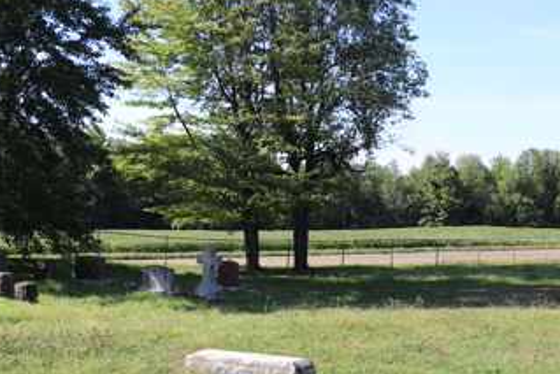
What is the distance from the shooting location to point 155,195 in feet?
77.6

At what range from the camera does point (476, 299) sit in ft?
57.4

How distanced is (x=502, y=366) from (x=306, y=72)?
50.0 ft

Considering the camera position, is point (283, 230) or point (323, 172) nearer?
point (323, 172)

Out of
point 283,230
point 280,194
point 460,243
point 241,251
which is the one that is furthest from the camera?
point 283,230

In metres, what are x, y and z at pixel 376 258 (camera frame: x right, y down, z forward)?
(4.76, 3.55, 34.49)

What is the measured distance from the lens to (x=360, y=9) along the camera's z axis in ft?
80.5

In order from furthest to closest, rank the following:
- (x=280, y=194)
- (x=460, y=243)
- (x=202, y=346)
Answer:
(x=460, y=243) → (x=280, y=194) → (x=202, y=346)

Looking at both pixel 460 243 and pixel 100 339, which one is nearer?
pixel 100 339

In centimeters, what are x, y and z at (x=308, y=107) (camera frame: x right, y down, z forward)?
(96, -261, 2369)

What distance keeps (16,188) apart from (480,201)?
6408 cm

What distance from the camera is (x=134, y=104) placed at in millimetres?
23723

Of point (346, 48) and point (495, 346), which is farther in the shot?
point (346, 48)

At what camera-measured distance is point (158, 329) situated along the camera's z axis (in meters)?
12.4

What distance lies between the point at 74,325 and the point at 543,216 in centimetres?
7224

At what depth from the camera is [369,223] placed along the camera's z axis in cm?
7207

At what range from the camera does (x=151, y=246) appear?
35.6 m

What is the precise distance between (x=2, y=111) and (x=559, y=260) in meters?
24.2

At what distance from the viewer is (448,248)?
42303 mm

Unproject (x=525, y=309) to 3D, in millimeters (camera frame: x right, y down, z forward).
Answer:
(5451, 2725, 15142)

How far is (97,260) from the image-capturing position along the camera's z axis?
19.2m

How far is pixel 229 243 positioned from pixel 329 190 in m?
16.7

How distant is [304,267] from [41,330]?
1455 centimetres
